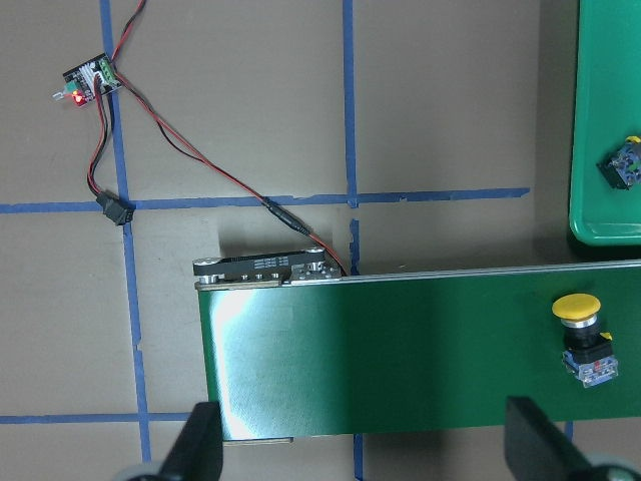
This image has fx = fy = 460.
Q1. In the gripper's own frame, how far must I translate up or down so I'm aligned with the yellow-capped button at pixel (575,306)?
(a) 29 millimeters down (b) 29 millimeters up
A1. (a) 29 millimeters down

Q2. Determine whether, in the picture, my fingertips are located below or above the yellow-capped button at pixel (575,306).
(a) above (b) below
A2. (b) below

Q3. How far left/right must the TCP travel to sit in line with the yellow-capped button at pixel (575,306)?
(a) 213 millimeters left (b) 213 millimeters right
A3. (b) 213 millimeters right

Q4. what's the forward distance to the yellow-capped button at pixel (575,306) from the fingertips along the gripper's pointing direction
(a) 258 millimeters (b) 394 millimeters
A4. (a) 258 millimeters

